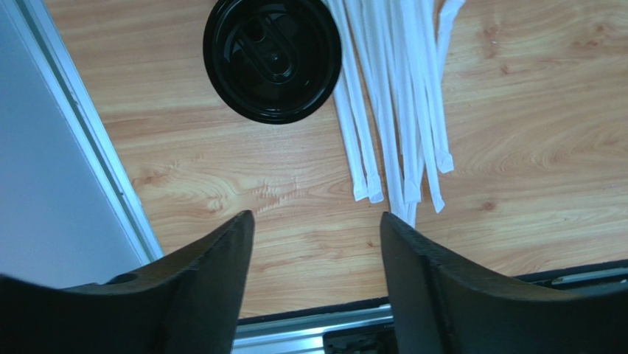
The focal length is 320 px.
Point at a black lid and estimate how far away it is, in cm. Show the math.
Location: (271, 40)
Endpoints: (205, 61), (340, 61)
Size in the image = 340 - 205 = 135 px
Actual size: about 8.9 cm
Distance from the camera = focal length * actual size / size in the image = 320 * 8.9 / 135 = 21.1 cm
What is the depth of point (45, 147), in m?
0.270
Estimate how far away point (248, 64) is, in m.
0.220
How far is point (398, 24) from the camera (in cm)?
23.6
